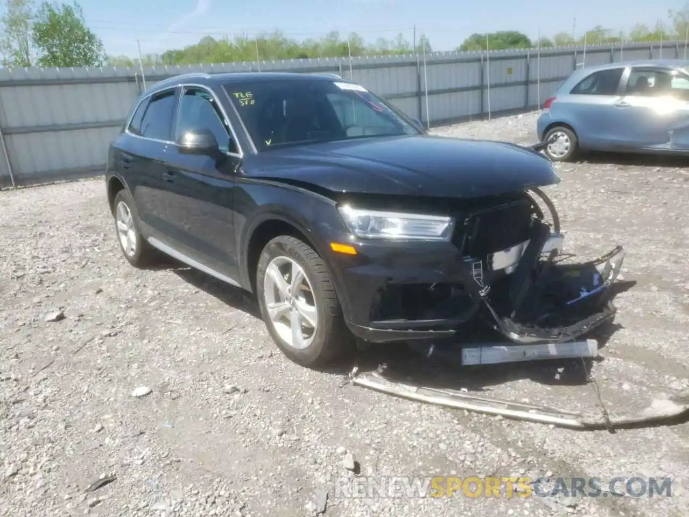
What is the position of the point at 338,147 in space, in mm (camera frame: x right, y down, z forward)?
(-39, -699, 3900)

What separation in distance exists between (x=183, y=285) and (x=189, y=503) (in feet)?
9.94

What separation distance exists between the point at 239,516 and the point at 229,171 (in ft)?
7.13

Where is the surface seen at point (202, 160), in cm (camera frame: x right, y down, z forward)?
(-98, -67, 427)

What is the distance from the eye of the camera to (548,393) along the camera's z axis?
10.9ft

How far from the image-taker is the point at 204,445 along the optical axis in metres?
3.09

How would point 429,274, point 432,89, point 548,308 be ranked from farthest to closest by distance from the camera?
point 432,89, point 548,308, point 429,274

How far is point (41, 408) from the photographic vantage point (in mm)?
3531

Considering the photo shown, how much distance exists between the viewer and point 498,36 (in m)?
58.6

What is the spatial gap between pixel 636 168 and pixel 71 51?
35.6 meters

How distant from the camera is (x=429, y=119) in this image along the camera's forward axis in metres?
18.7

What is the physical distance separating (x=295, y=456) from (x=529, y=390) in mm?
1331

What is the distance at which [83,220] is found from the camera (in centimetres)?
839

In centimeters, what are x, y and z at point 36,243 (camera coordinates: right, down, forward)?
(-360, -17, 722)

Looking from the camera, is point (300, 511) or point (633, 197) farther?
point (633, 197)

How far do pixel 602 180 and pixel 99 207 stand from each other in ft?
24.3

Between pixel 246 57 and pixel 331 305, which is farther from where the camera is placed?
pixel 246 57

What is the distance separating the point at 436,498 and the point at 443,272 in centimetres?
107

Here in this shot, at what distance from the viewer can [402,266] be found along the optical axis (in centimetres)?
310

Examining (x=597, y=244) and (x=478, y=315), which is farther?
(x=597, y=244)

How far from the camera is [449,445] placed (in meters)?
2.97

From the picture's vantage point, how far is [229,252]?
4.14 metres

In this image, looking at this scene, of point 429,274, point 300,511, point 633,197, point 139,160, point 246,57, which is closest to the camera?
point 300,511
